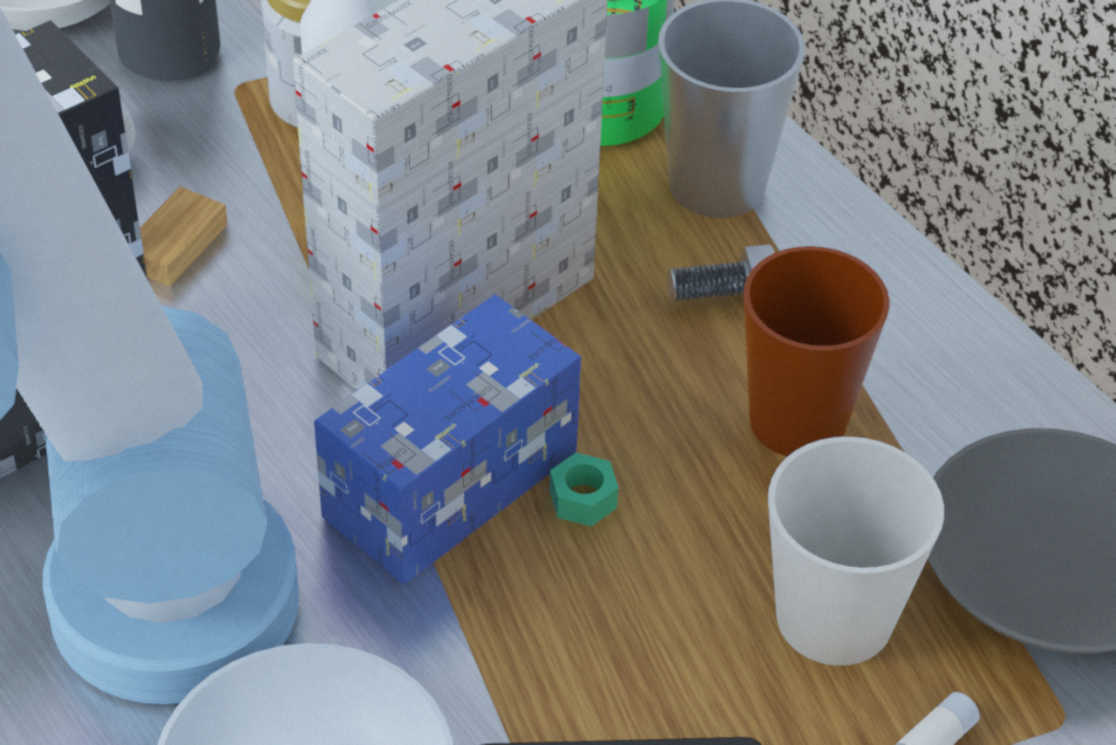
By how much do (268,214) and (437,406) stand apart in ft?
0.836

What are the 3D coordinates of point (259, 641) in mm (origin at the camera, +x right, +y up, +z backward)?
(-144, -130, -1120)

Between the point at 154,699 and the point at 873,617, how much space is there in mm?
348

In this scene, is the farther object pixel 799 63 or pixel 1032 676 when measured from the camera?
pixel 799 63

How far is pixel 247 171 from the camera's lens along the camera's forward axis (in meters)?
1.384

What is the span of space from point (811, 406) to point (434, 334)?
0.204m

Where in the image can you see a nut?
[588, 475]

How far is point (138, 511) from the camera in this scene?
102.9 cm

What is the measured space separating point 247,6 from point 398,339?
1.201ft

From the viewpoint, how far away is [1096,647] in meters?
1.120

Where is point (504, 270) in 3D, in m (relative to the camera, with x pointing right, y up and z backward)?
(-0.029, 0.055, -1.255)

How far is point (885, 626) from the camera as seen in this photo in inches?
44.49

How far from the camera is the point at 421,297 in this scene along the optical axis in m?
1.211

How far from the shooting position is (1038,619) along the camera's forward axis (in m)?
1.167

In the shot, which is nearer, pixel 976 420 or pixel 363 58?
pixel 363 58

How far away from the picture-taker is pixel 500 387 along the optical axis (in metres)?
1.166

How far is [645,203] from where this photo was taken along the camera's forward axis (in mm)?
1372

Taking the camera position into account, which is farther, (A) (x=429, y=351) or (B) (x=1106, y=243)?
(B) (x=1106, y=243)
